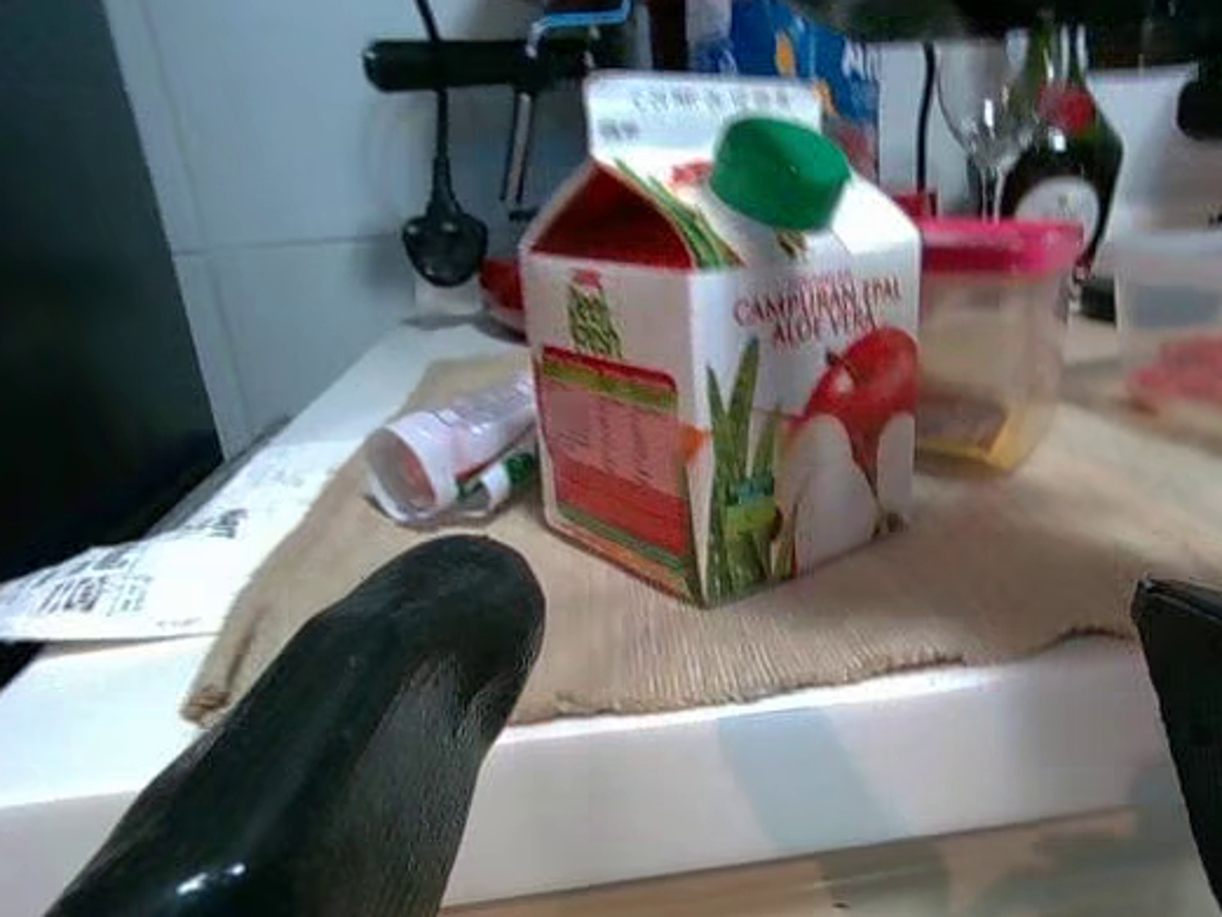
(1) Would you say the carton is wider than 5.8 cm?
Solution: yes
